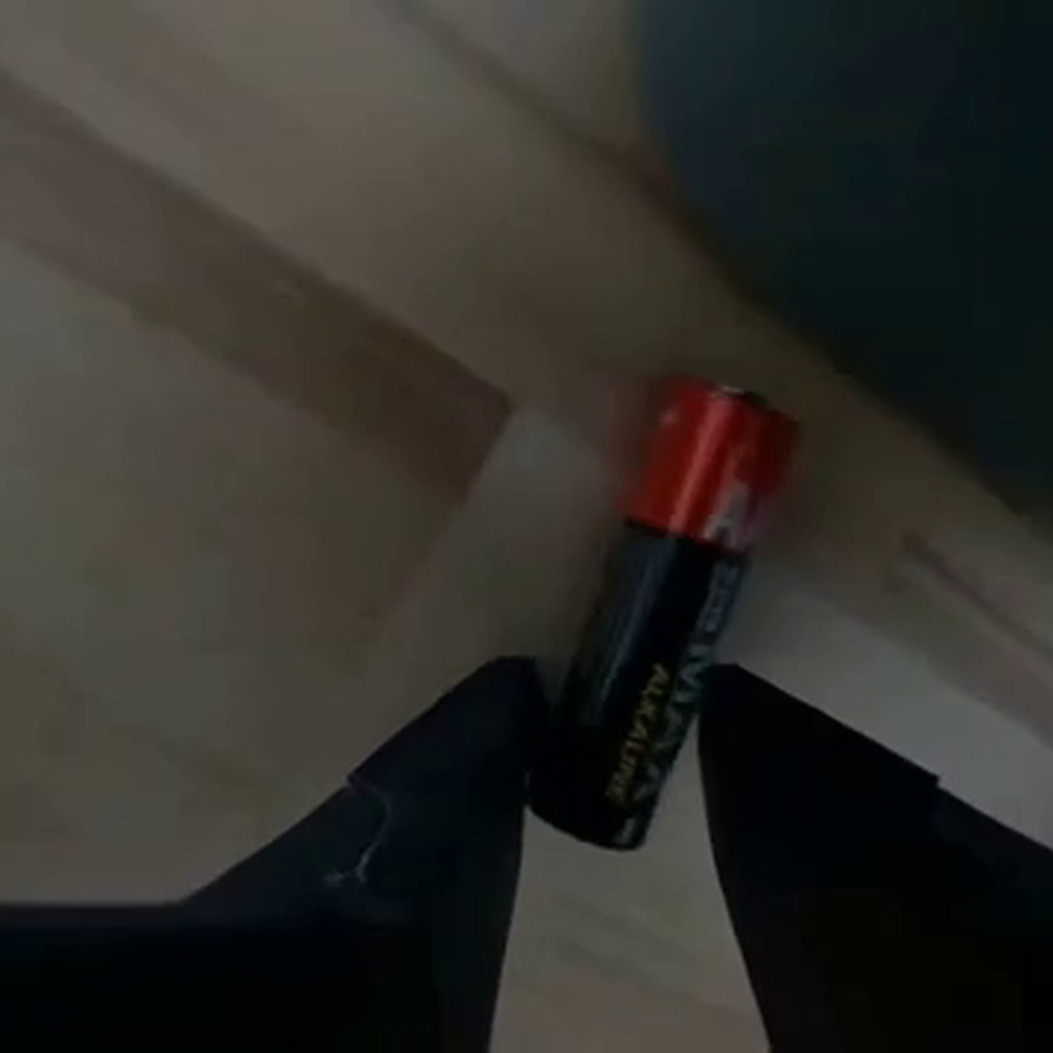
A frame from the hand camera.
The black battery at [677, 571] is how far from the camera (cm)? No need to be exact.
10 centimetres
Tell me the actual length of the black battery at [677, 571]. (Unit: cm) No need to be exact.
5 centimetres
